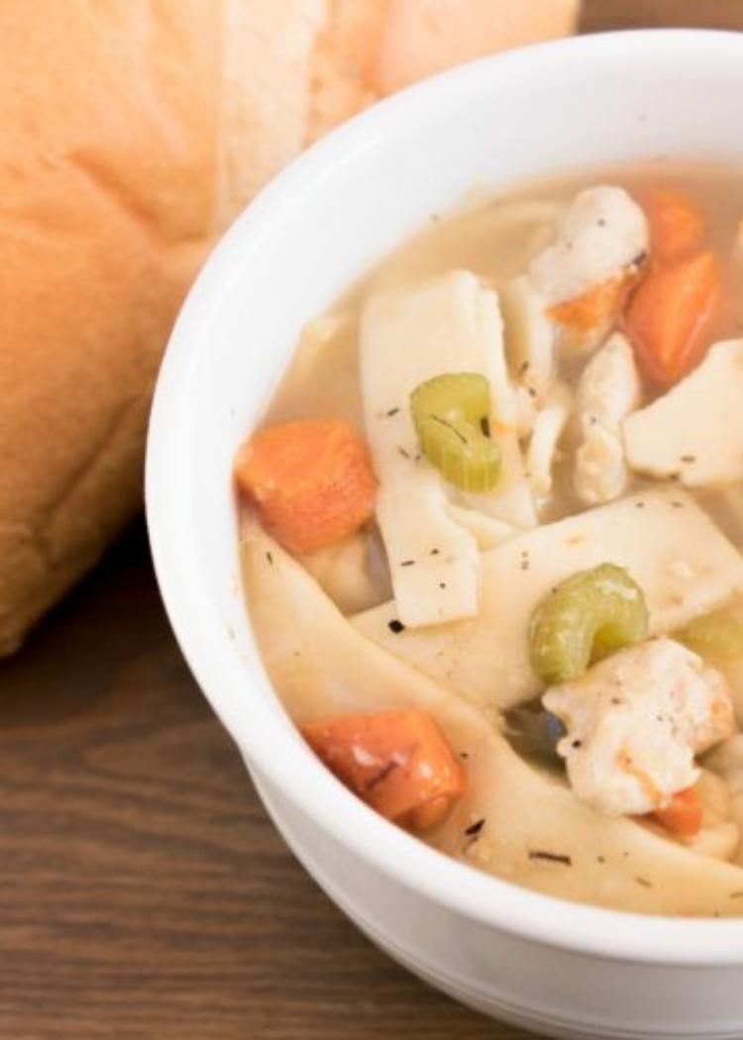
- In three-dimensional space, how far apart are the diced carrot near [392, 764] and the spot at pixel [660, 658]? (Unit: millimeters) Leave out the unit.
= 41
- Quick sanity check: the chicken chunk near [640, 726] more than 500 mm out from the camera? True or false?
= false
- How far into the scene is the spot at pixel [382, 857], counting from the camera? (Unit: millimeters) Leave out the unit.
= 390
